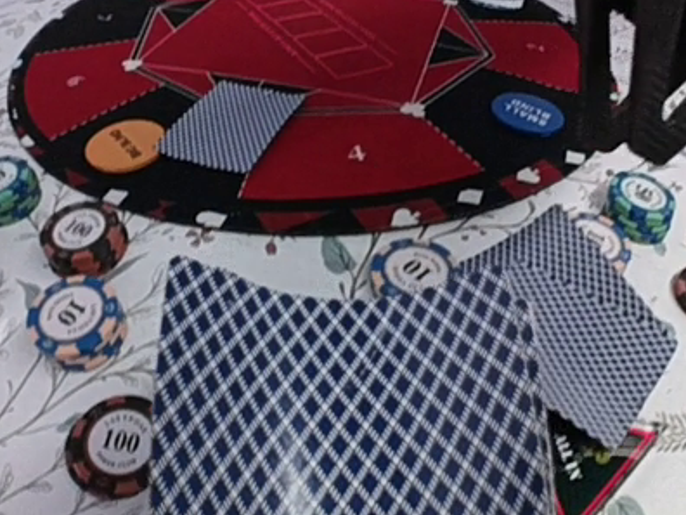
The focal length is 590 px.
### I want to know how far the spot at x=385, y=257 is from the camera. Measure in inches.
10.2 inches

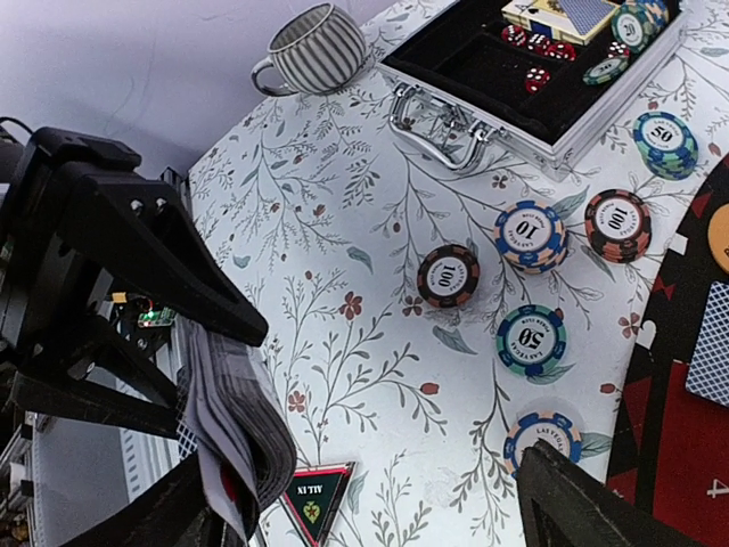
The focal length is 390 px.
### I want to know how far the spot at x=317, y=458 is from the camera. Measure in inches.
9.0 inches

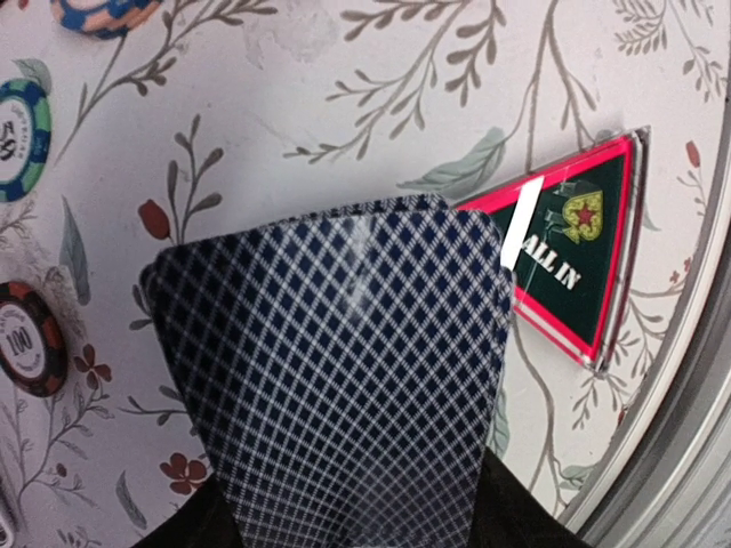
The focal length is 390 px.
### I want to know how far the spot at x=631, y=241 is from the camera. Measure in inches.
3.4 inches

